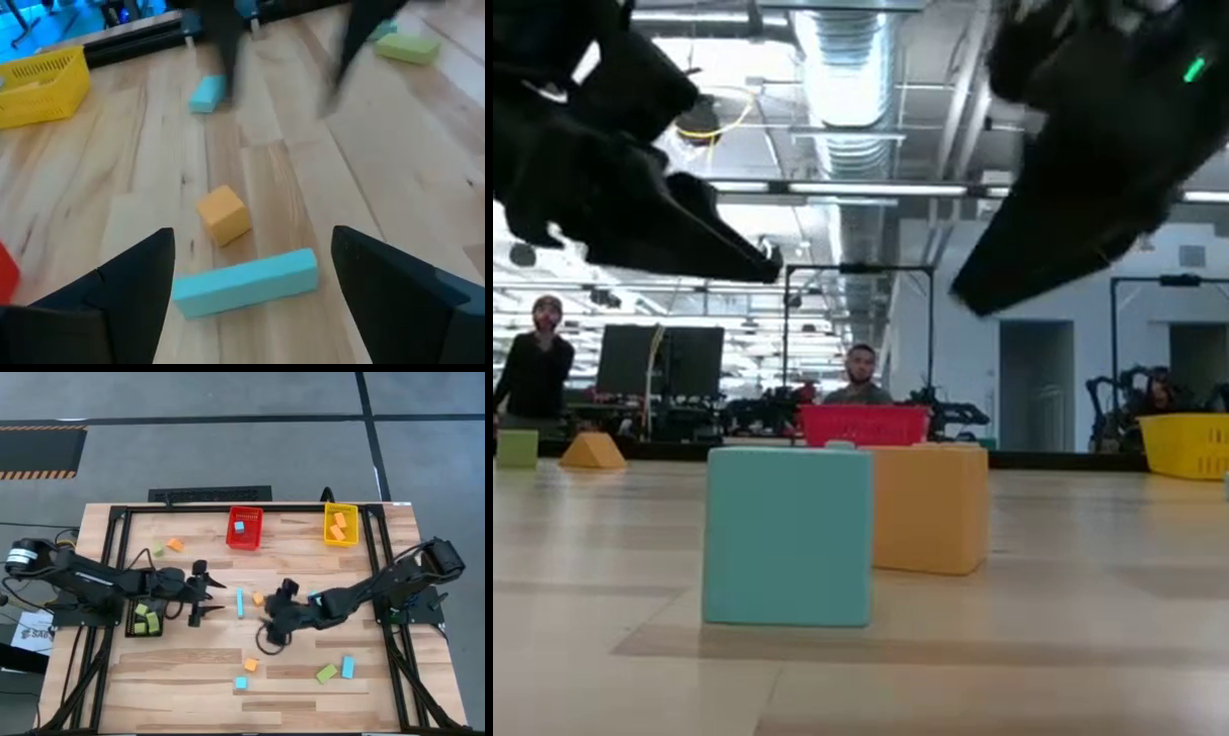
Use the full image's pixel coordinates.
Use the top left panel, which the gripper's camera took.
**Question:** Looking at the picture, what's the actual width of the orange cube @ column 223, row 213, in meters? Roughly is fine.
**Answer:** Around 0.03 meters across.

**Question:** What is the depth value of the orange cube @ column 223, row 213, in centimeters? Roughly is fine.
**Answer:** Roughly 24 centimeters.

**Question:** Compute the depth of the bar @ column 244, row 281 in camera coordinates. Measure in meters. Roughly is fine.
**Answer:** Around 0.20 meters.

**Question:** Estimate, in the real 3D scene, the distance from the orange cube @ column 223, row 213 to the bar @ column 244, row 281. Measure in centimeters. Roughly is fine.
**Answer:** I get 6 centimeters.

